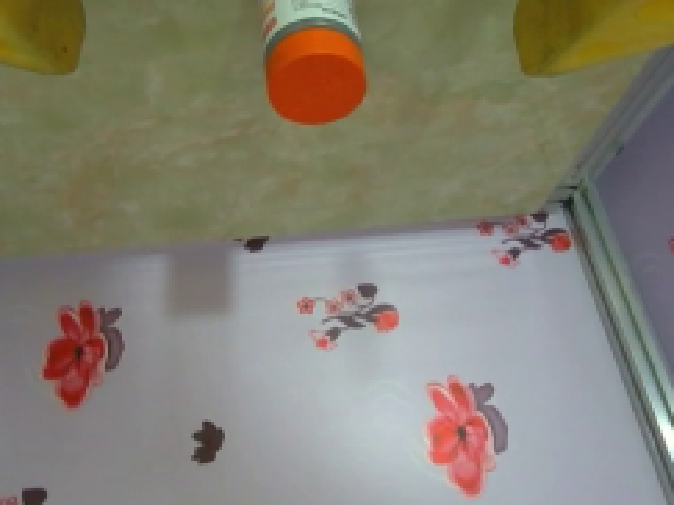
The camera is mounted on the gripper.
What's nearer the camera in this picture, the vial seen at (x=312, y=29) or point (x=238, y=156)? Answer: The vial seen at (x=312, y=29).
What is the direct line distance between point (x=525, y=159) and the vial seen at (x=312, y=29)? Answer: 35.4 cm.
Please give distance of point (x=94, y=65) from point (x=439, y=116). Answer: 28.3 cm.
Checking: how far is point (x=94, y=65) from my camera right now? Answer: 37.6 cm.
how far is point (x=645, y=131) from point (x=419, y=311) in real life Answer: 30.8 cm.
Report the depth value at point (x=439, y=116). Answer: 48.0 cm.
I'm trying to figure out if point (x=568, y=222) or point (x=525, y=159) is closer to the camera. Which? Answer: Point (x=525, y=159).
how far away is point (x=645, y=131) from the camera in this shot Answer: 59.0 cm.
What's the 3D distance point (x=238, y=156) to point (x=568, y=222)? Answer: 43.8 cm.
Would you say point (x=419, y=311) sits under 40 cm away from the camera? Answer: No.
